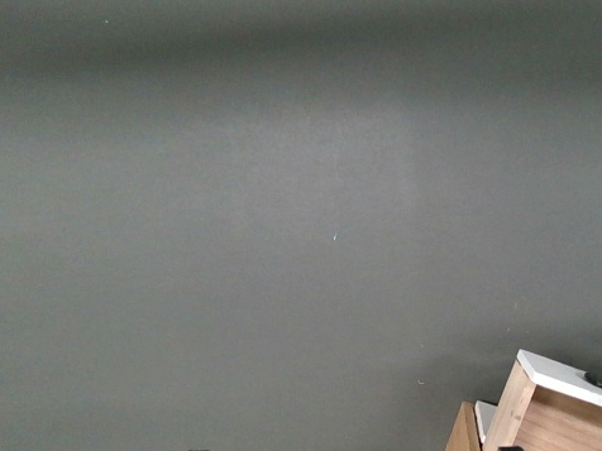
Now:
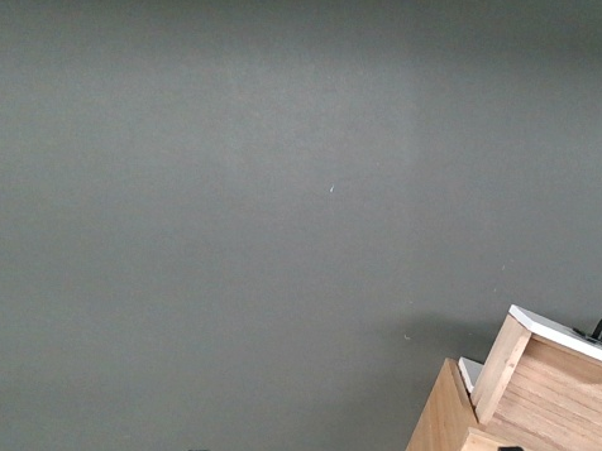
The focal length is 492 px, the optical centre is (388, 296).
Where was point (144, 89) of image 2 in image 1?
[152, 154]
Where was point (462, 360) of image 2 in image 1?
[478, 405]
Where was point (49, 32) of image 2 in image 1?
[66, 110]
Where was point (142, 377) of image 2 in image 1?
[163, 431]
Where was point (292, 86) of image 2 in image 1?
[290, 140]
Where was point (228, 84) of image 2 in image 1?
[229, 143]
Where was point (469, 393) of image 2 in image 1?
[481, 444]
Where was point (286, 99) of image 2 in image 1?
[285, 152]
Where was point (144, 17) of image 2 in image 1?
[149, 87]
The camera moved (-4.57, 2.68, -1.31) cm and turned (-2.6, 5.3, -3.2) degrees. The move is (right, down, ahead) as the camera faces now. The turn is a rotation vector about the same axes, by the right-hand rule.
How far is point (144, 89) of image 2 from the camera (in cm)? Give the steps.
Match in image 1: (152, 154)
Lens distortion: small
With the camera's turn undone = (152, 154) rotated by (2.6, -5.3, 3.2) degrees = (99, 106)
Parallax in x = 99 − 144 = -45 px
Pixels from centre = 99 − 388 = -289 px
Depth = (focal length × move right − pixels from centre × move ahead) ÷ parallax = (492 × (-4.57) − (-289) × (-1.31)) ÷ (-45) = (-2248.44 − 378.59) ÷ (-45) = -2627.03 ÷ (-45) = 58.4 cm
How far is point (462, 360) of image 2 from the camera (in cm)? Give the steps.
Match in image 1: (478, 405)
Lens distortion: small
With the camera's turn undone = (478, 405) rotated by (2.6, -5.3, 3.2) degrees = (426, 384)
Parallax in x = 426 − 462 = -36 px
Pixels from centre = 426 − 388 = 38 px
Depth = (focal length × move right − pixels from centre × move ahead) ÷ parallax = (492 × (-4.57) − 38 × (-1.31)) ÷ (-36) = (-2248.44 − (-49.78)) ÷ (-36) = -2198.66 ÷ (-36) = 61.1 cm
